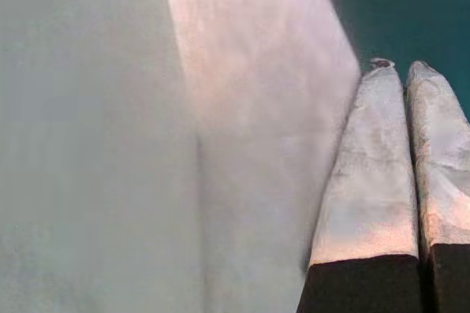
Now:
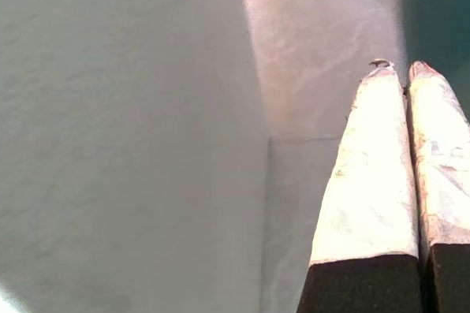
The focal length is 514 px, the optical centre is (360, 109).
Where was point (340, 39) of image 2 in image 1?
[265, 23]
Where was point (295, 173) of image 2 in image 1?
[231, 175]
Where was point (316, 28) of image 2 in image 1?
[238, 10]
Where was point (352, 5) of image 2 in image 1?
out of view
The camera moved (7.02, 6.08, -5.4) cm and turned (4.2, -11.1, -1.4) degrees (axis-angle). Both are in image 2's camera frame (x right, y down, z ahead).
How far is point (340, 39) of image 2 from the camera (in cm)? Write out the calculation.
Match in image 1: (265, 23)
Lens distortion: small
Without the rotation = (265, 23) rotated by (-4.2, 11.1, 1.4) degrees = (368, 61)
Shift in x = 368 - 340 = 28 px
Pixels from centre = 368 - 360 = 8 px
Depth = (focal length × move right - pixels from centre × move ahead) / shift = (514 × 7.02 - 8 × (-5.4)) / 28 = (3608.28 - (-43.2)) / 28 = 3651.48 / 28 = 130.4 cm
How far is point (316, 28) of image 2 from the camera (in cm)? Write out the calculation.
Match in image 1: (238, 10)
Lens distortion: small
Without the rotation = (238, 10) rotated by (-4.2, 11.1, 1.4) degrees = (342, 49)
Shift in x = 342 - 316 = 26 px
Pixels from centre = 342 - 360 = -18 px
Depth = (focal length × move right - pixels from centre × move ahead) / shift = (514 × 7.02 - (-18) × (-5.4)) / 26 = (3608.28 - 97.2) / 26 = 3511.08 / 26 = 135.0 cm
